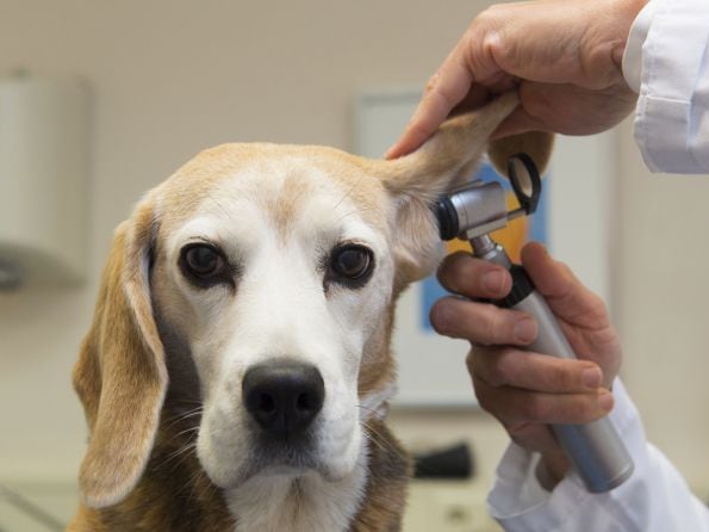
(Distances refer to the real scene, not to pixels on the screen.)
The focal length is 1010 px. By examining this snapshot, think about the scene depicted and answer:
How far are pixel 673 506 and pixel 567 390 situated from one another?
10.8 inches

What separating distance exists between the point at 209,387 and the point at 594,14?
0.49 meters

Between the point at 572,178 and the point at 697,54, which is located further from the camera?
the point at 572,178

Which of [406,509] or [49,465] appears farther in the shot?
[49,465]

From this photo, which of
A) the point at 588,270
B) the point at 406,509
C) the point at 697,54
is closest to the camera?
the point at 697,54

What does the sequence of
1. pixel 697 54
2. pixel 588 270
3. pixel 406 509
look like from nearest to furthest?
pixel 697 54
pixel 406 509
pixel 588 270

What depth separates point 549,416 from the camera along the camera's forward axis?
1039mm

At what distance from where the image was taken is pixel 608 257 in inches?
99.1

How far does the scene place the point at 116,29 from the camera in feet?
9.23

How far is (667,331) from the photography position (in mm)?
2534

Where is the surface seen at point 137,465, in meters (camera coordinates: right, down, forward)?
(-0.18, 0.17, 0.86)

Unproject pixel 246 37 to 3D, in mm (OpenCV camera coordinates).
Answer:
(-293, -617, 2736)

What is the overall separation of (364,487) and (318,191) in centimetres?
29

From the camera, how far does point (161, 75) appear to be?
278cm

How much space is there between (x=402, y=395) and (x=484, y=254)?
1.67 metres

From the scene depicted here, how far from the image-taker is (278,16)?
273cm

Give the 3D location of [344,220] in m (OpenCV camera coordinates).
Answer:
(-0.01, -0.04, 0.92)

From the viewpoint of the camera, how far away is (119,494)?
849mm

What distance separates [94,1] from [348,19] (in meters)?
0.72

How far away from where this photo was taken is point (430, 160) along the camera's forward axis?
101 centimetres

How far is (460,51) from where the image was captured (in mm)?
1013

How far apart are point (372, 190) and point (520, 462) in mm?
406
